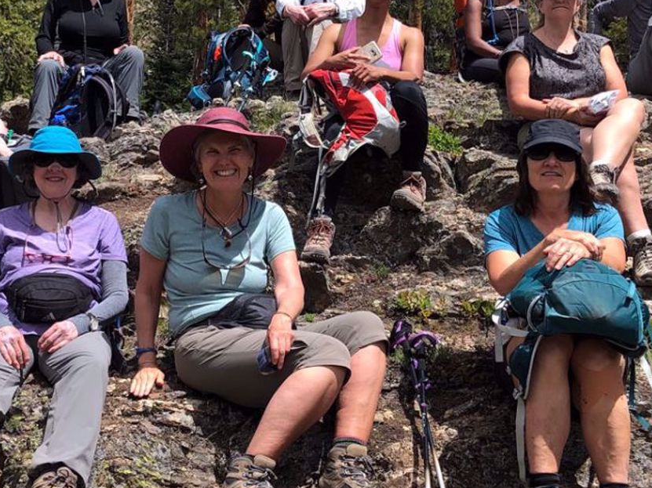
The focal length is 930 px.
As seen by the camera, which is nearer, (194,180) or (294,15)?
(194,180)

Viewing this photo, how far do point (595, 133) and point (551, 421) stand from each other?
2618mm

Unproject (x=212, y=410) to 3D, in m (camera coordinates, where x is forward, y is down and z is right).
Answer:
(4.67, 0.83, -0.57)

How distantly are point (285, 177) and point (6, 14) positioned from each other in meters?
9.79

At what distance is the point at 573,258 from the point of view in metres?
4.15

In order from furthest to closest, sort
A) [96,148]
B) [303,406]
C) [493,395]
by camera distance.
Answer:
1. [96,148]
2. [493,395]
3. [303,406]

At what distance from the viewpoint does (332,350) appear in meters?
4.24

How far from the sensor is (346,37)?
267 inches

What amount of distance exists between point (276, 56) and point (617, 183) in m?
4.62

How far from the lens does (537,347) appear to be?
162 inches

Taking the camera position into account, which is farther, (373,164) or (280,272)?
(373,164)

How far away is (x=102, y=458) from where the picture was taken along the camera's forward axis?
4269 mm

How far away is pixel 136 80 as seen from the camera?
8.87 meters

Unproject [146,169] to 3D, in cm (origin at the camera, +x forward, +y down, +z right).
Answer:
(815, -66, -158)

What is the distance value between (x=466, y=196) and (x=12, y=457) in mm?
4111

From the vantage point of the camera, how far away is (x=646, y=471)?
4.50 meters

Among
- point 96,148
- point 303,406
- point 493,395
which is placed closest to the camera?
point 303,406

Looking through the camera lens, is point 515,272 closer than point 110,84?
Yes

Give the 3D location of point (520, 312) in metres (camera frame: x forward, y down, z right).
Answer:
(4.18, 0.30, 0.86)

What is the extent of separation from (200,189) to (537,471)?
84.5 inches

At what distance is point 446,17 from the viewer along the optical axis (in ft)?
82.0

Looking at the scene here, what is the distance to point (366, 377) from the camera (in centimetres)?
432

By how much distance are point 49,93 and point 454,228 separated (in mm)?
4021
